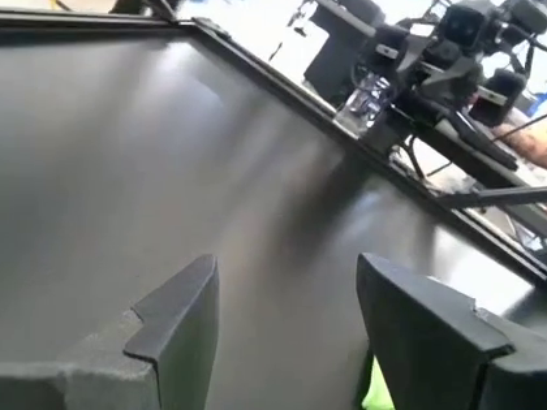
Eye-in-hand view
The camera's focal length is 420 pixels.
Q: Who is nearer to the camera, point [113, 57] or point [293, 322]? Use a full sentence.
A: Of point [113, 57] and point [293, 322], the shallower in depth is point [293, 322].
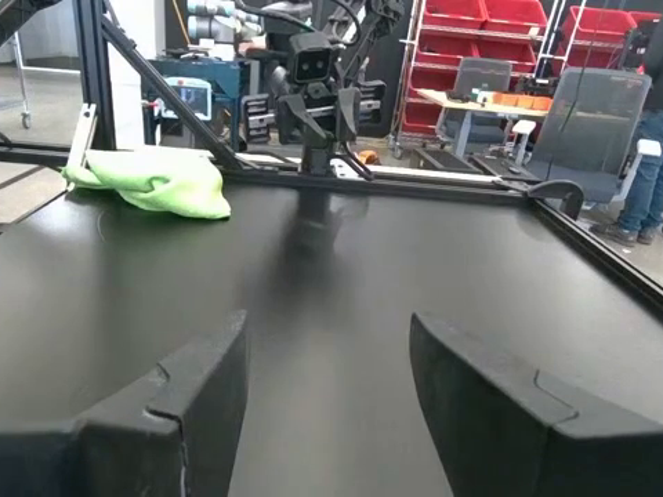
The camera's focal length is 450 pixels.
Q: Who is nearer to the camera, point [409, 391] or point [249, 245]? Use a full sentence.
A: Of point [409, 391] and point [249, 245], the shallower in depth is point [409, 391].
